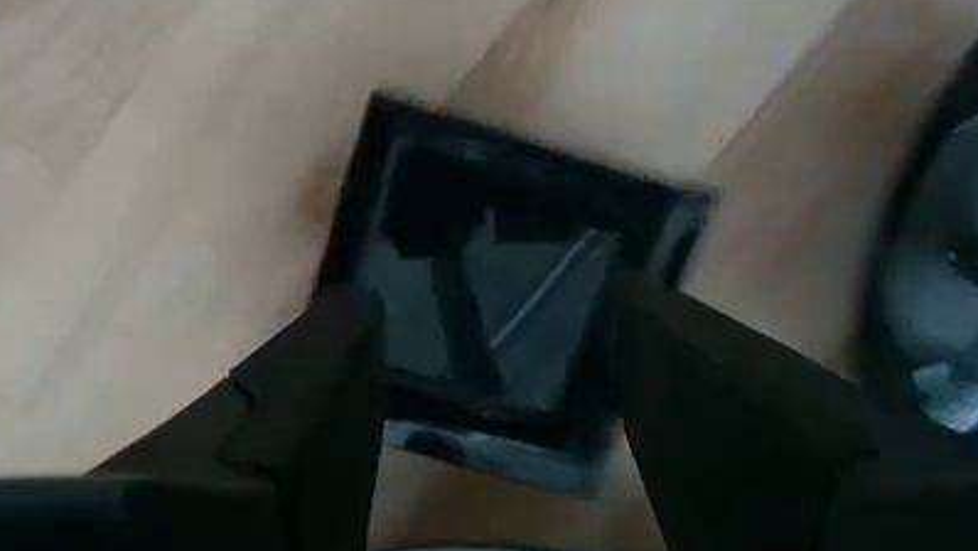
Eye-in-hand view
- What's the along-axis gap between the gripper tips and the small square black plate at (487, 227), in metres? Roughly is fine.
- 0.03 metres
